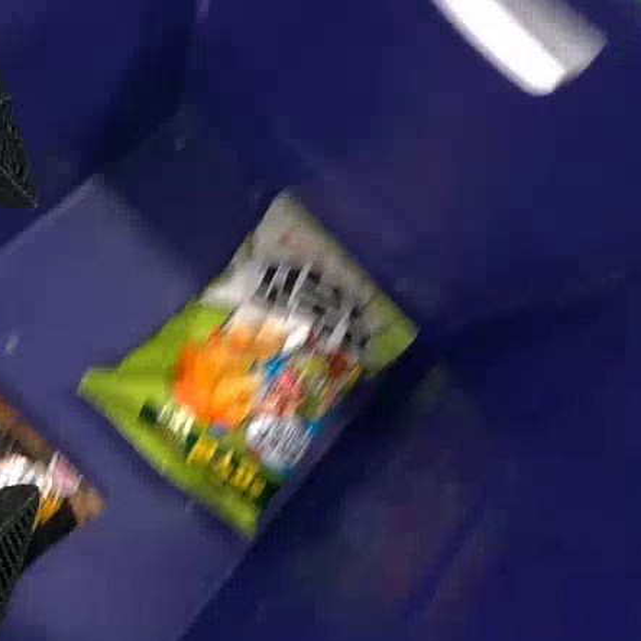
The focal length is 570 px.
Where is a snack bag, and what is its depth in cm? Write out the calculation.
Position in the image: (223, 398)
Edges: (156, 467), (357, 266)
Apparent span = √((357 - 156)² + (467 - 266)²) = 284 px
True span ≈ 21.8 cm
Distance from the camera = focal length × true span / apparent span = 570 × 21.8 / 284 = 43.8 cm
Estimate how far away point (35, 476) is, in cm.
37.8
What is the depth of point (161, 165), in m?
0.48
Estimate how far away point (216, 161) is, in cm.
48.3
